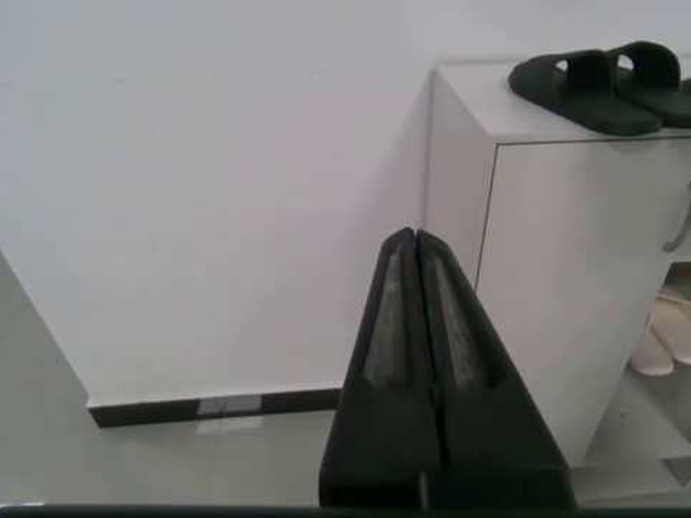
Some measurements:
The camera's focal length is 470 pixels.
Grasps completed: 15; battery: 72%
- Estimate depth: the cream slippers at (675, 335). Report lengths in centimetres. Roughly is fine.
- 58 centimetres
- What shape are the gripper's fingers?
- Long and tapered
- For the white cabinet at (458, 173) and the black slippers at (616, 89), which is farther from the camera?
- The white cabinet
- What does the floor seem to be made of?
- It seems to be made of glossy tiles.
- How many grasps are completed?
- 15 grasps are completed.
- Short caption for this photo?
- Robot gripper facing a white cabinet
